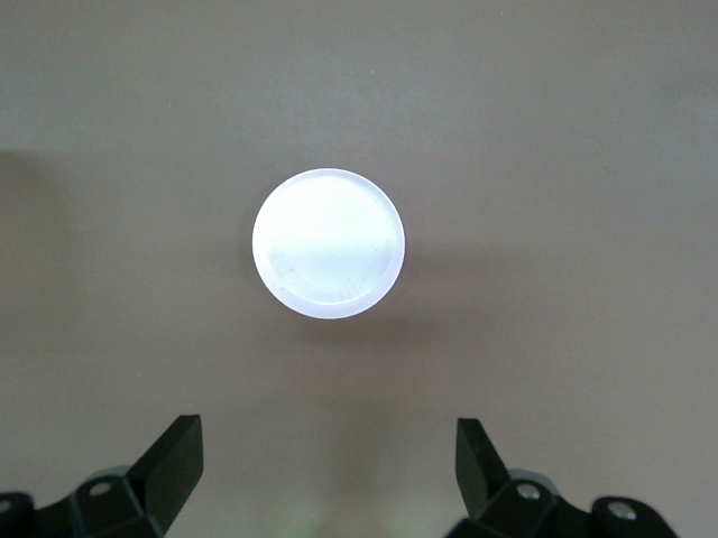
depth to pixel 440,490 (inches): 24.4
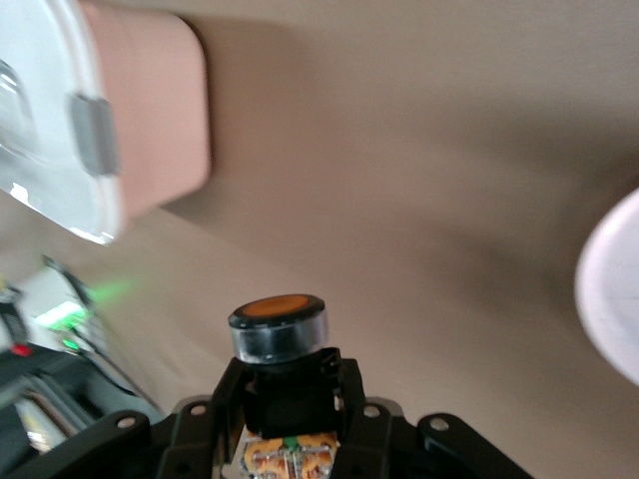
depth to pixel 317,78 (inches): 13.7
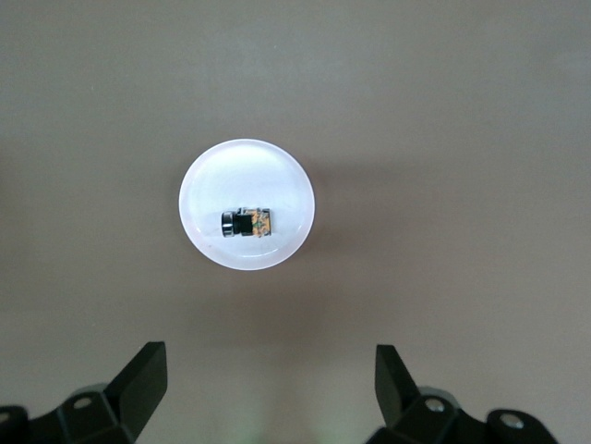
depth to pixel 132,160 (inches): 19.0
